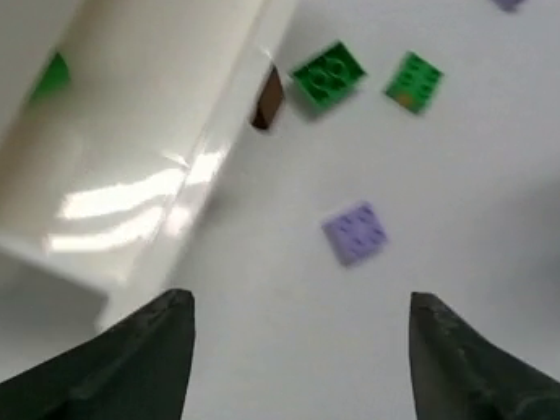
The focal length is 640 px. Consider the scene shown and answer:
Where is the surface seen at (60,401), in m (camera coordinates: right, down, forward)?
(-0.028, 0.025, 0.082)

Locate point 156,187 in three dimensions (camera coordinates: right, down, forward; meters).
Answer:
(-0.062, -0.011, 0.327)

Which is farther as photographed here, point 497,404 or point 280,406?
point 280,406

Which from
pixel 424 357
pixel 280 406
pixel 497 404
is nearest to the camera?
pixel 497 404

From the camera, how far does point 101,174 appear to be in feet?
1.072

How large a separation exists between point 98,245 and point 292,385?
6.53 inches

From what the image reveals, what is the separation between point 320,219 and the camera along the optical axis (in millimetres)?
441

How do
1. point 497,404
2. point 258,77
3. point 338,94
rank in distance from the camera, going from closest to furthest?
point 497,404, point 258,77, point 338,94

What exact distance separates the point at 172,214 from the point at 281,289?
17.0 centimetres

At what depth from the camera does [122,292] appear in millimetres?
254

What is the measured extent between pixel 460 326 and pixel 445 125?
1.283ft

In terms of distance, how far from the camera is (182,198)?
0.269 meters

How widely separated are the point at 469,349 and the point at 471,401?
21mm

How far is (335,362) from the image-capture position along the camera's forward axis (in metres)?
0.419

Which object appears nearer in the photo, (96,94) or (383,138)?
(96,94)

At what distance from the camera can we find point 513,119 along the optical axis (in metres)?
0.500

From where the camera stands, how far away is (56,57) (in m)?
0.313

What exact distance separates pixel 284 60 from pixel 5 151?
21.5 centimetres

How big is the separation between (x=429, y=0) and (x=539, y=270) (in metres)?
0.230

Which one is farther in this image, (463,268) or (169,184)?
(463,268)

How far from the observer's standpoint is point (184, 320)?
0.142 metres

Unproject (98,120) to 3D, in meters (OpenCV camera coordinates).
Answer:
(-0.092, -0.045, 0.333)

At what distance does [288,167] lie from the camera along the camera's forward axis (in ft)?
1.459
